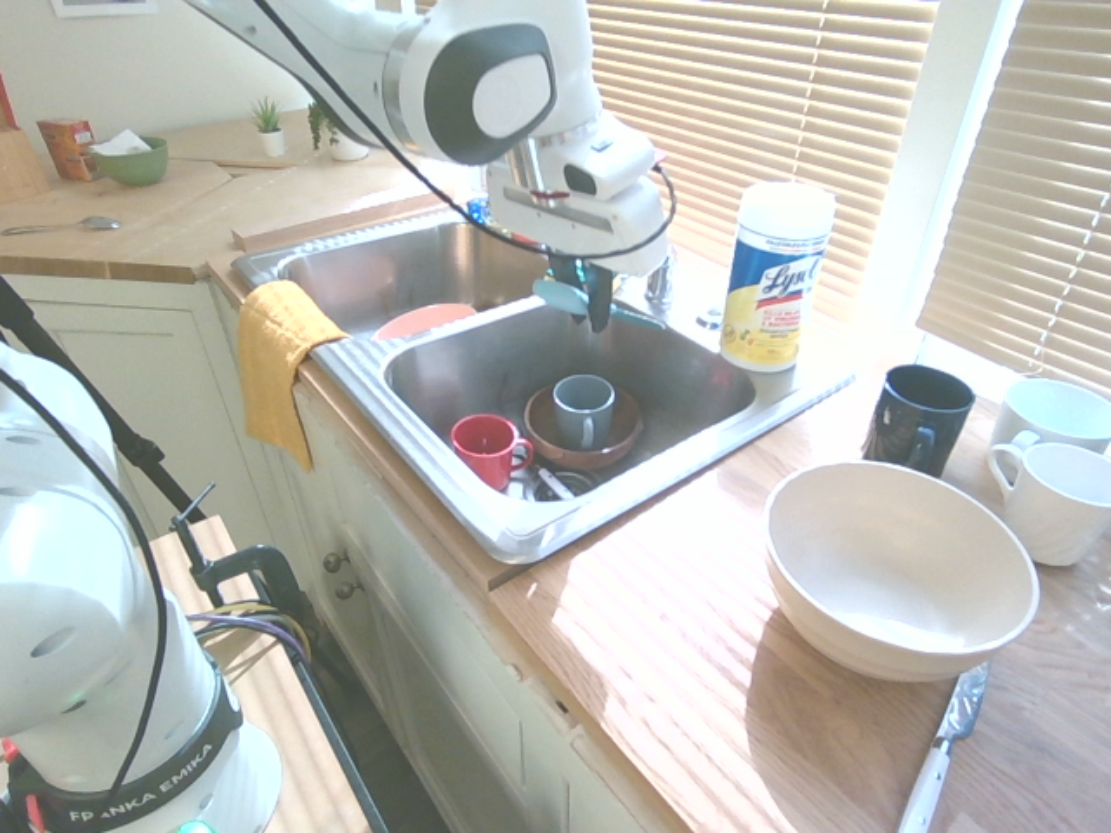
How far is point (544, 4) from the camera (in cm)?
46.4
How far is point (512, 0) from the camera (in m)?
0.449
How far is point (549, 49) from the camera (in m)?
0.461
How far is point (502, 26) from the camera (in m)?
0.439
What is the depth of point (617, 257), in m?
0.584
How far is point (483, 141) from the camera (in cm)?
45.6
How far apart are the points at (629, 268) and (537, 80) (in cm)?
17.4
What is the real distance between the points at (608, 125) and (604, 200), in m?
0.065
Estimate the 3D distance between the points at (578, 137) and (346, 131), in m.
0.180
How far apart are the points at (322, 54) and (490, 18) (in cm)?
12.6
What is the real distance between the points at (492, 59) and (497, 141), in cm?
4.9
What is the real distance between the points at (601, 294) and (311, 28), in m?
0.324
